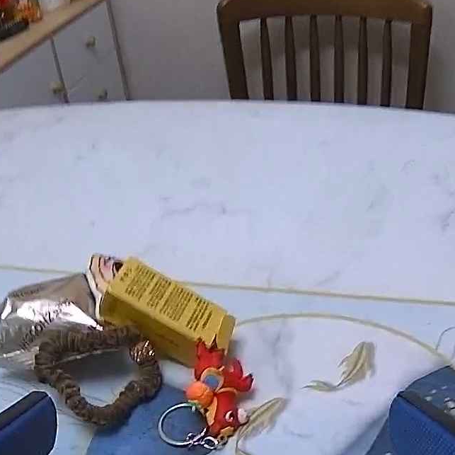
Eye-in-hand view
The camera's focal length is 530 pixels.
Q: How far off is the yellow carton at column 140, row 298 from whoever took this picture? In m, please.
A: Approximately 0.308 m.
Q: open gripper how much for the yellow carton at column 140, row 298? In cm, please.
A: Roughly 4.0 cm.
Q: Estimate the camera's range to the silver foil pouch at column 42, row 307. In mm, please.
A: Close to 318 mm.
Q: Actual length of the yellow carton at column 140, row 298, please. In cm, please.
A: 7.6 cm.
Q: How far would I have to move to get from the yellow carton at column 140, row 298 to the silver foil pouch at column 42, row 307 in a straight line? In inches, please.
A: I get 2.6 in.
